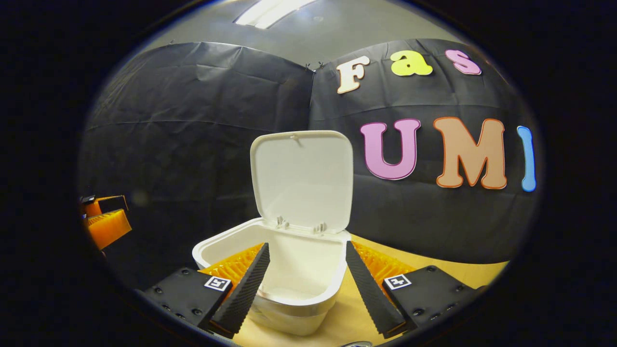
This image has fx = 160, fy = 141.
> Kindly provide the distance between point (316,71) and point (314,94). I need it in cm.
26.3
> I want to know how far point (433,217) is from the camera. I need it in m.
0.472
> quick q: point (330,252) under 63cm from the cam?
yes
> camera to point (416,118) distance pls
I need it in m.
0.506
